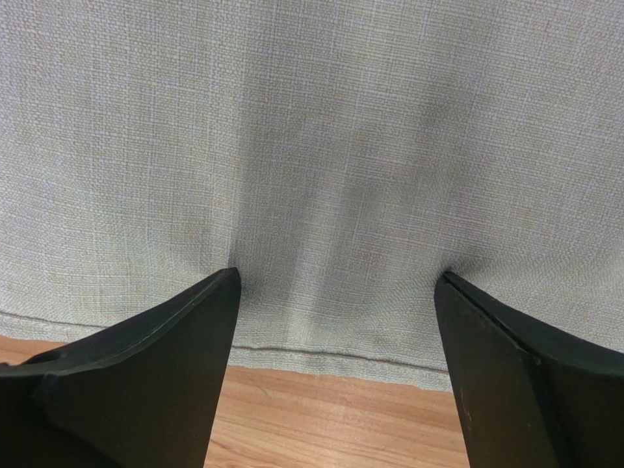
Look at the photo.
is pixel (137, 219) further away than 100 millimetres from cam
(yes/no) yes
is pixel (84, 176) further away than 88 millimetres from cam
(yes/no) yes
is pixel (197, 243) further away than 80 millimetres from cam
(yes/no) yes
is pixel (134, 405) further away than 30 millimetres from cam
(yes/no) yes
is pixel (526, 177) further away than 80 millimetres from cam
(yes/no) yes
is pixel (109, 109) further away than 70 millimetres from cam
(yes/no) yes
